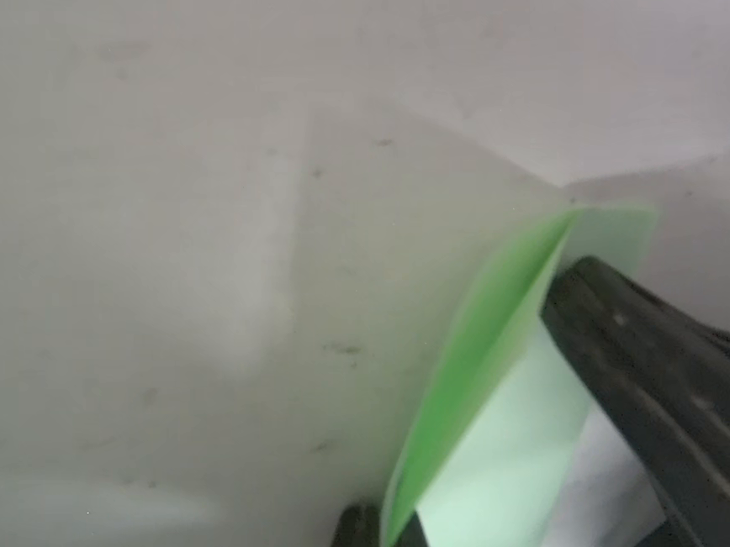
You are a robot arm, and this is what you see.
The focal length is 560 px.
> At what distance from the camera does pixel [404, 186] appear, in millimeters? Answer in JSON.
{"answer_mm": 73}
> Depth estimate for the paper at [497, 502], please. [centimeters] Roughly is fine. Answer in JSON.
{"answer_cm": 11}
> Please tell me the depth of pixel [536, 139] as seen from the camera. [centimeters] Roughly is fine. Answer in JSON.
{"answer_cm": 8}
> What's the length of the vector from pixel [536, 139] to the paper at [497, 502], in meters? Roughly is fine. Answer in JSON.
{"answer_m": 0.07}
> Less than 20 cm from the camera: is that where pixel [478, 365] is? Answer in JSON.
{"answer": true}
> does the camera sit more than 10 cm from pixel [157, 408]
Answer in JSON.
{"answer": false}
